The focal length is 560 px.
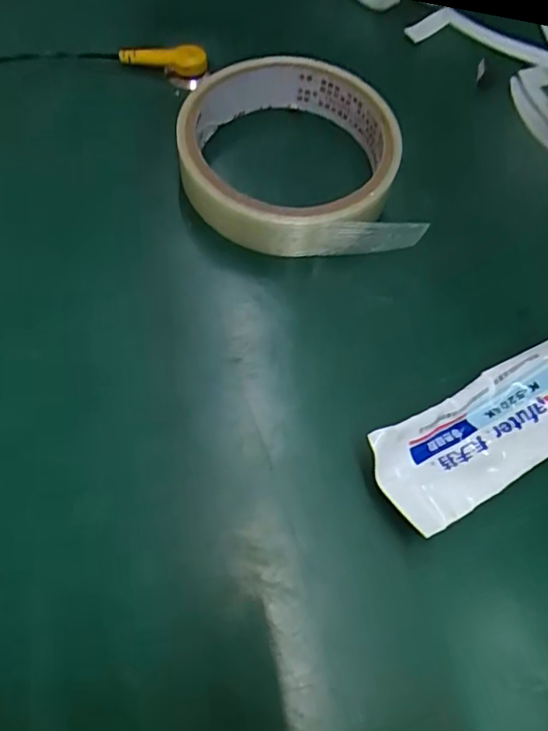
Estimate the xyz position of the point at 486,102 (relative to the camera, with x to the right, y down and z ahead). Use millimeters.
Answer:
(107, -133, 281)

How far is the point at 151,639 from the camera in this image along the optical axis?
164 mm

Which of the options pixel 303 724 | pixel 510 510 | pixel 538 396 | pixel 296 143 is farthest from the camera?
pixel 296 143

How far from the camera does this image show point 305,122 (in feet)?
0.864

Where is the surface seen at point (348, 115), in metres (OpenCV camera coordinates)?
(0.034, -0.114, 0.253)

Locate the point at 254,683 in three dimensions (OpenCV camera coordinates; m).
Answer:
(-0.006, 0.091, 0.159)

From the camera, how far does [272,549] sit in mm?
176

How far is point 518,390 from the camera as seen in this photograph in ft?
0.654

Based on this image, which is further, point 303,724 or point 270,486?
point 270,486

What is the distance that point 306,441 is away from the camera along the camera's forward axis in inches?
7.57

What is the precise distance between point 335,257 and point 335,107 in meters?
0.080

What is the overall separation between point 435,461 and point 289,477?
0.159 ft

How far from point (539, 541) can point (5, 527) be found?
170mm

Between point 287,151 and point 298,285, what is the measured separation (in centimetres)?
8.2

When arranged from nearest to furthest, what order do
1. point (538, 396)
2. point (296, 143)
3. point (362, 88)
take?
point (538, 396) → point (362, 88) → point (296, 143)

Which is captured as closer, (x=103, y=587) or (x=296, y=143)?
(x=103, y=587)

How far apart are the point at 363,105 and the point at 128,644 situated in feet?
0.746

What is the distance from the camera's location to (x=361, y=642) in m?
0.164

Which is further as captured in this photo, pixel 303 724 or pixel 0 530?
pixel 0 530

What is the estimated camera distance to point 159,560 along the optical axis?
17.5cm

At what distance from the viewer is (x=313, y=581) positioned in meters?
0.173

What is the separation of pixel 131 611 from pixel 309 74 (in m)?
0.228

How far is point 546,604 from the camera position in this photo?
6.73 inches
